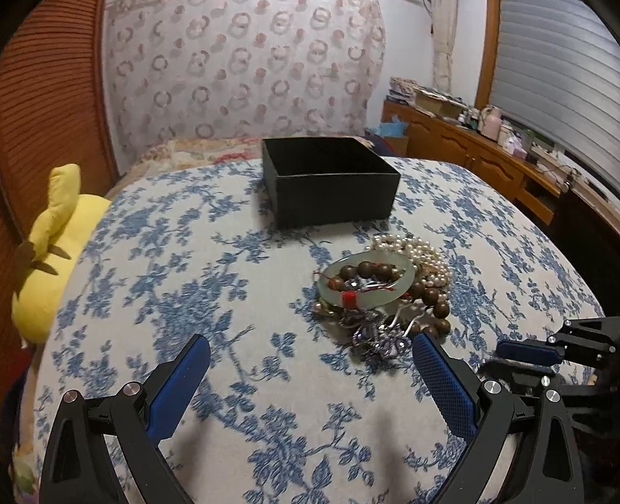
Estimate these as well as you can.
- At what distance from the camera does the point at (471,153) appear? A rough figure will do.
- 124 centimeters
- Could you estimate how far the point at (220,185) is from the camera? A rough figure will do.
- 32 centimeters
- For this image, determine the depth of the point at (123,185). A rough figure will do.
- 83 centimeters
- What's the depth of the point at (296,336) in this frame? A rough figure will do.
- 16 centimeters
- what depth is the point at (464,346) at
A rough figure will do.
- 16 centimeters
- How far away does the point at (380,282) sit from the point where this was shot? A rough figure will do.
- 18 centimeters
- Please tell me the depth of the point at (261,310) as seen from the camera. A rough figure will do.
- 17 centimeters
